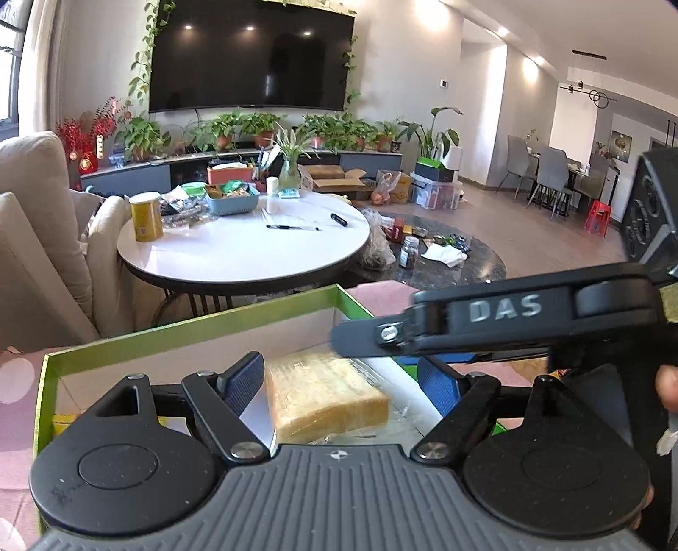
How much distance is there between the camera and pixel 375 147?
2593mm

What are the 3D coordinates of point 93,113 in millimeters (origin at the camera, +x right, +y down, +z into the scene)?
(-1686, -1182, 1452)

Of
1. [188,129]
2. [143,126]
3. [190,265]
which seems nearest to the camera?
[190,265]

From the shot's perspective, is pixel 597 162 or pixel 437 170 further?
pixel 597 162

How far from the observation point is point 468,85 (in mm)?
3060

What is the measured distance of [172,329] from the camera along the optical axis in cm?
22.2

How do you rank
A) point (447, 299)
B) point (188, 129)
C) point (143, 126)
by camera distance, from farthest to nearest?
1. point (188, 129)
2. point (143, 126)
3. point (447, 299)

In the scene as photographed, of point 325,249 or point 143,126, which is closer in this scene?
point 325,249

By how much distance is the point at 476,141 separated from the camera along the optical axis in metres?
3.594

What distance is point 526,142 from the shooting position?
3451mm

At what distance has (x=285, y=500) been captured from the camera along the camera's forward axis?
0.044m

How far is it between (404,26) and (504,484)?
3.357 m

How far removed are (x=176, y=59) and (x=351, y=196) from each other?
5.560 feet

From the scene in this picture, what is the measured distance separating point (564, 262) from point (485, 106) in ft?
7.997

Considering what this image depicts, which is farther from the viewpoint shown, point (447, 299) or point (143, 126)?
point (143, 126)

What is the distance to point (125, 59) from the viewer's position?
138.2 centimetres

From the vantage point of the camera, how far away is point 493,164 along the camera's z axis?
3719mm

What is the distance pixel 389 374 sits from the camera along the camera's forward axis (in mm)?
255

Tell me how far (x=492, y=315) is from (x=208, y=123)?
237.7 centimetres

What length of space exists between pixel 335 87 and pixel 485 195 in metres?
2.398

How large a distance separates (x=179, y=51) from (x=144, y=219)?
1.797 metres

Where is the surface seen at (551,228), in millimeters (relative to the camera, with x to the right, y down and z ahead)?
(2410, -645, 2986)

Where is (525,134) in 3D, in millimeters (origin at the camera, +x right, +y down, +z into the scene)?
(2749, -2216, 3712)
